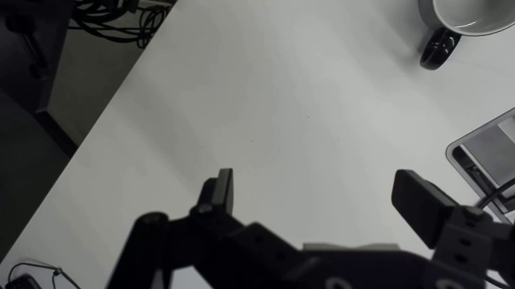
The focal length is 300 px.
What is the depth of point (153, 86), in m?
0.543
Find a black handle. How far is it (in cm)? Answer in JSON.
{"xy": [444, 40], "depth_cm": 31.6}
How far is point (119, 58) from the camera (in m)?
1.587
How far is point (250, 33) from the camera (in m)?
0.445
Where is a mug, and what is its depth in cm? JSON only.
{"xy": [456, 17], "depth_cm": 35.2}
